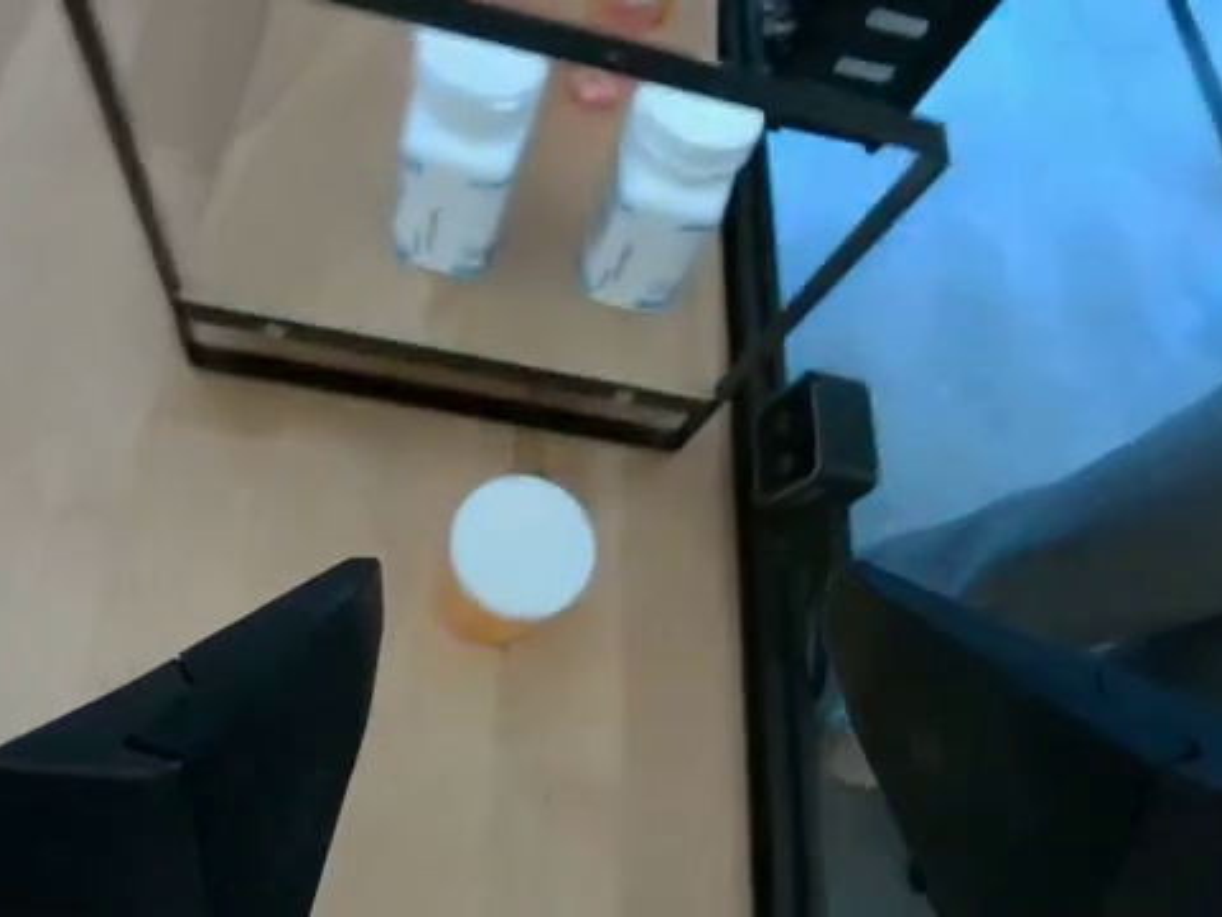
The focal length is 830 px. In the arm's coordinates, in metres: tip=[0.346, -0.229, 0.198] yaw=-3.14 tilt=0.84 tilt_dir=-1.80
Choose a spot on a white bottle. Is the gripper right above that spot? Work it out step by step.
White bottle: at (691, 136)
Going straight down, the gripper lands at: (416, 775)
Offset right in the image ≈ 0.054 m
Offset up in the image ≈ 0.167 m
Image right, in the arm's axes = (cos(yaw), sin(yaw)) = (cos(-3.14), sin(-3.14)) = (-1.000, -0.002)
Image up, in the arm's axes = (-sin(yaw), cos(yaw)) = (0.002, -1.000)
Move = offset right * image right + offset up * image up = 0.054 * (-1.000, -0.002) + 0.167 * (0.002, -1.000) = (-0.054, -0.167) m
New position = tip + move = (0.346, -0.229) + (-0.054, -0.167) = (0.292, -0.396) m
Distance to move = sqrt((-0.054)^2 + (-0.167)^2) = 0.176 m
Lined up (within 0.02 m)? 0.176 >= 0.02, so no
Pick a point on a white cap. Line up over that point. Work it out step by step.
White cap: at (523, 526)
Going straight down, the gripper lands at: (416, 775)
Offset right in the image ≈ 0.020 m
Offset up in the image ≈ 0.066 m
Image right, in the arm's axes = (cos(yaw), sin(yaw)) = (cos(-3.14), sin(-3.14)) = (-1.000, -0.002)
Image up, in the arm's axes = (-sin(yaw), cos(yaw)) = (0.002, -1.000)
Move = offset right * image right + offset up * image up = 0.020 * (-1.000, -0.002) + 0.066 * (0.002, -1.000) = (-0.020, -0.066) m
New position = tip + move = (0.346, -0.229) + (-0.020, -0.066) = (0.326, -0.295) m
Distance to move = sqrt((-0.020)^2 + (-0.066)^2) = 0.069 m
Already lined up (within 0.02 m)? 0.069 >= 0.02, so no
